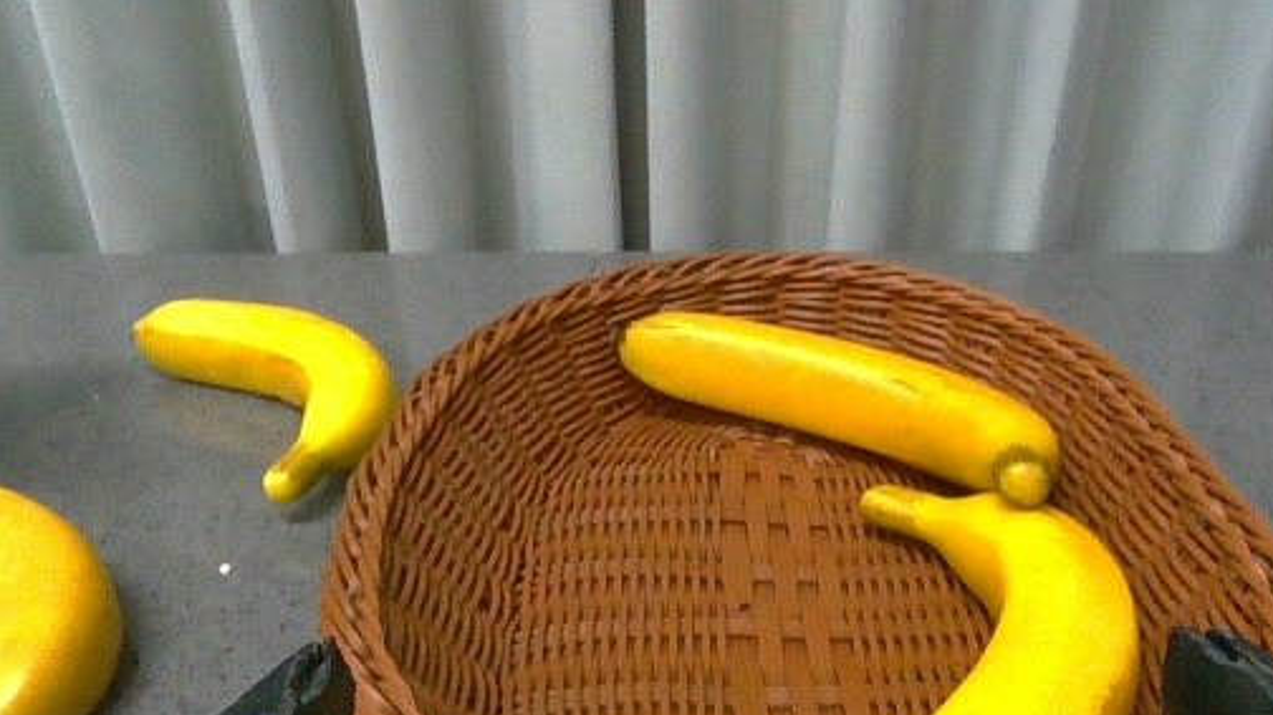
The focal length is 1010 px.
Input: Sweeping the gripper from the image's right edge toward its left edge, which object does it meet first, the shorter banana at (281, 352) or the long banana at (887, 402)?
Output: the long banana
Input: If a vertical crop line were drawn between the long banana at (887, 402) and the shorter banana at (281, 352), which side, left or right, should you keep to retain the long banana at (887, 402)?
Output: right
